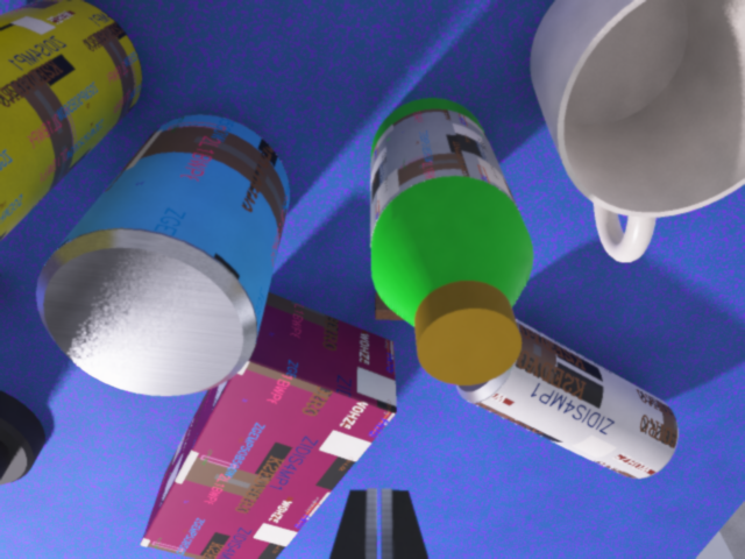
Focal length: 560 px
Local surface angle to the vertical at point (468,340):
90 deg
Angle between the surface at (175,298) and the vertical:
90 deg
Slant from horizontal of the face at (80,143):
90 deg
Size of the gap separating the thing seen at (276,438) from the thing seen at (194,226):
1.1 inches
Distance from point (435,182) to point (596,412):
7.5 inches
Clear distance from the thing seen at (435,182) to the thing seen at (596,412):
2.7 inches
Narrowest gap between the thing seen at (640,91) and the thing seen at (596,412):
2.6 inches
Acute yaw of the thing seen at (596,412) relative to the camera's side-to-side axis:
33 deg
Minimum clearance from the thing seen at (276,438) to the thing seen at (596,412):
1.4 inches
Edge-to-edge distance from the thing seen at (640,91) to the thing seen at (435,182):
0.8 inches
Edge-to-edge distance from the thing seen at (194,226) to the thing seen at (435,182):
1.6 inches
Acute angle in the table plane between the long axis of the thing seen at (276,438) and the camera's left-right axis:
62 deg
